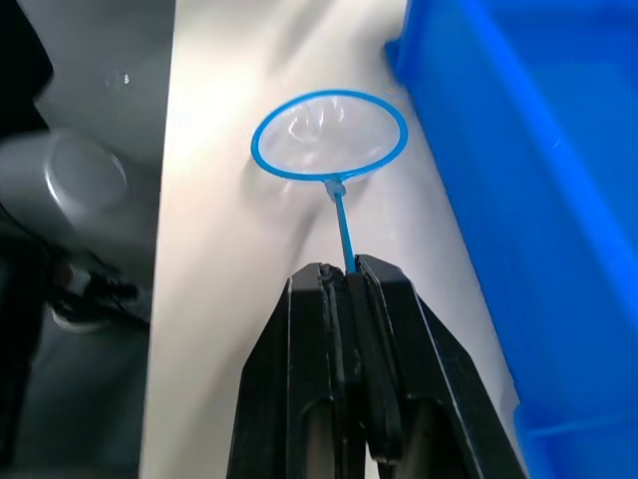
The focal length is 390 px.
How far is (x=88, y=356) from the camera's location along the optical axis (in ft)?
2.62

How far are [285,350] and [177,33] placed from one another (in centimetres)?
29.5

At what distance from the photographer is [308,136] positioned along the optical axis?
0.19m

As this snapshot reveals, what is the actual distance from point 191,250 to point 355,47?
0.624 feet

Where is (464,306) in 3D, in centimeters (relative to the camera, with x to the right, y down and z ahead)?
(6.9, 3.4, 18.6)

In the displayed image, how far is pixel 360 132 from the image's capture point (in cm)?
19.2

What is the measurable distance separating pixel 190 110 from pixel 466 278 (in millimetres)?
194

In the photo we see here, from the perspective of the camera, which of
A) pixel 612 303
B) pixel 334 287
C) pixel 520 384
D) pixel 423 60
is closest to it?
pixel 334 287

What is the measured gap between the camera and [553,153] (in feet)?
0.41

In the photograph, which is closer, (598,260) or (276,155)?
(598,260)

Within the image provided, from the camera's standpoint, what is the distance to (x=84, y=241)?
0.993 ft

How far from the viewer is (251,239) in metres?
0.20

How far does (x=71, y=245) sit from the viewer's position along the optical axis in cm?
30.1

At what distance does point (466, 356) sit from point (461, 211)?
0.15 m

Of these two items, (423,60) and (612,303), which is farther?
(423,60)

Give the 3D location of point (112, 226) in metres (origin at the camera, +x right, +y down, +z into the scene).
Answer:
(-0.170, -0.009, 0.318)

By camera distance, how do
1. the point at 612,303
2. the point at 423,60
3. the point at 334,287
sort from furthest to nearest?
1. the point at 423,60
2. the point at 612,303
3. the point at 334,287

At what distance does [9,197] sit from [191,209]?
162 mm

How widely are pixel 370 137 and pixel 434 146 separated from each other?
0.186 feet

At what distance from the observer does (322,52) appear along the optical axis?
0.28m

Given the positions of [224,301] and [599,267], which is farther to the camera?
[224,301]

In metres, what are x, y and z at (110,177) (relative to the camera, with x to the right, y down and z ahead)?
(-0.171, -0.049, 0.316)

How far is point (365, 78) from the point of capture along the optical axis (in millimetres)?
265
